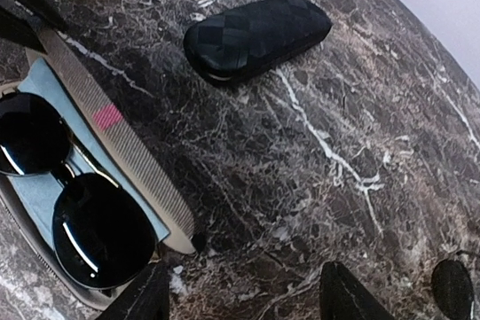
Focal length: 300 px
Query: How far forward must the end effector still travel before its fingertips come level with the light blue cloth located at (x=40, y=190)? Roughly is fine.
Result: 5 centimetres
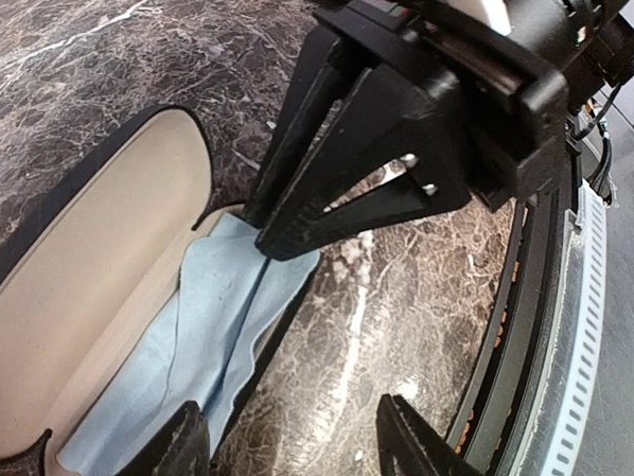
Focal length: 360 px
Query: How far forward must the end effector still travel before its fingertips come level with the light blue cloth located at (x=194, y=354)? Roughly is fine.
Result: 4 centimetres
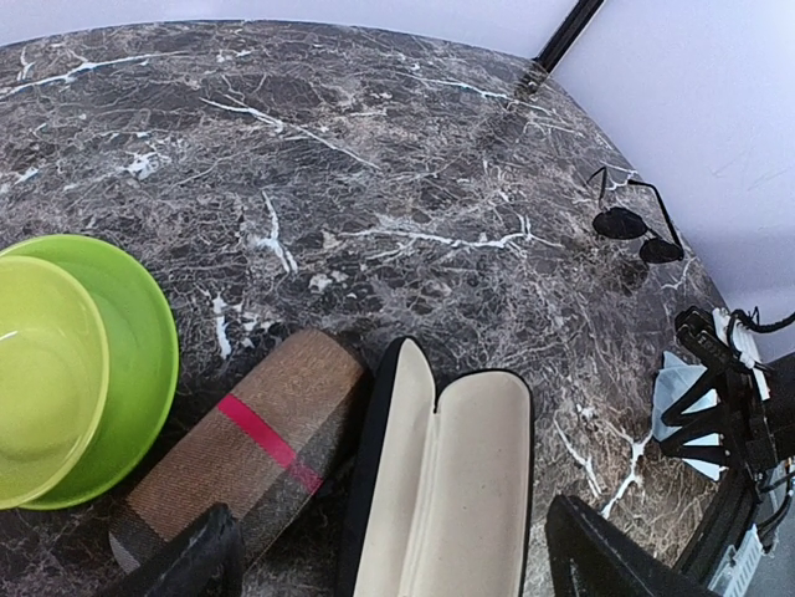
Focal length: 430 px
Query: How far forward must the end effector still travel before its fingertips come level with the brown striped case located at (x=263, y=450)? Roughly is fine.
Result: 7 centimetres
